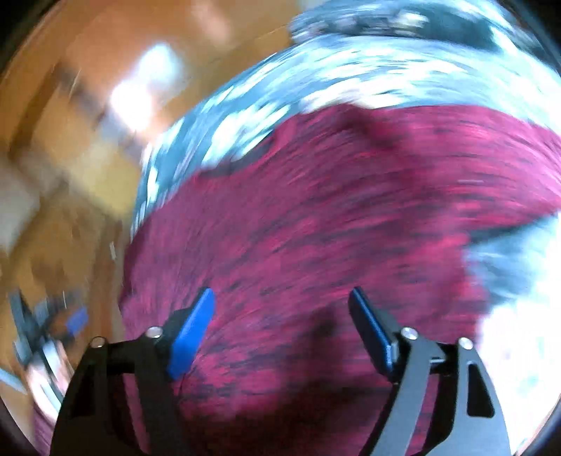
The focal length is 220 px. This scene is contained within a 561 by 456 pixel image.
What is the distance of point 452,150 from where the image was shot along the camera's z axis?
14.1cm

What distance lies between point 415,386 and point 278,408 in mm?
107

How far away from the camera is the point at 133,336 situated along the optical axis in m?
0.211

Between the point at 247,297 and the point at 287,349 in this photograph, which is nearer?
the point at 287,349

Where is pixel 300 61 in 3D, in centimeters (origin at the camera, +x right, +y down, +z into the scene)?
(6.9, -60.6, 57.0)

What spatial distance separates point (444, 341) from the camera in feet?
0.283

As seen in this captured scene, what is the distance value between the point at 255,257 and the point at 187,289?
8.5cm

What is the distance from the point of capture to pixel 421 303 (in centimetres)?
10.4

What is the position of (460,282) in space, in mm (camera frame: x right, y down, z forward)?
(113, 30, 97)

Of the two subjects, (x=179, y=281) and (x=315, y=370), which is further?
(x=179, y=281)

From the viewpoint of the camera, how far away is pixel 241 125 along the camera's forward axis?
425mm

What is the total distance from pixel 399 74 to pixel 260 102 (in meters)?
0.335

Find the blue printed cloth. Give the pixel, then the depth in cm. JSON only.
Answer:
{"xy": [316, 70], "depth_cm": 44.4}

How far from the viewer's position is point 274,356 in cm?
13.2

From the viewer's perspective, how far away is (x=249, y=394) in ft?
0.406

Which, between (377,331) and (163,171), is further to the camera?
(163,171)

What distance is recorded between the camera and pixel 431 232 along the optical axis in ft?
0.400

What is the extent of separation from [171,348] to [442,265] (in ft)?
0.499
